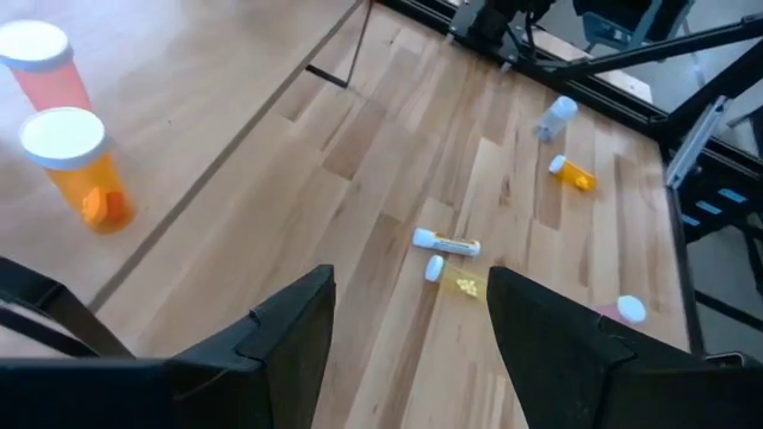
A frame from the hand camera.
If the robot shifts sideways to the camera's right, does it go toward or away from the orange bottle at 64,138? away from
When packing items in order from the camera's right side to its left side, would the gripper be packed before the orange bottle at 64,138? yes
